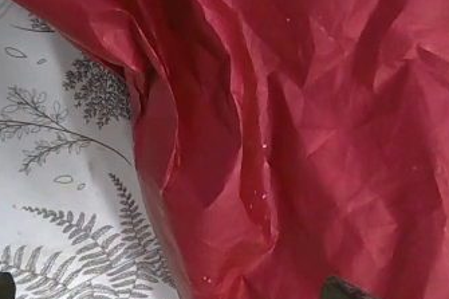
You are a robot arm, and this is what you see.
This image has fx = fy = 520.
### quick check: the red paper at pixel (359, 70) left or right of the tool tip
right

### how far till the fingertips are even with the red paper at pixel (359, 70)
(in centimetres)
6.6

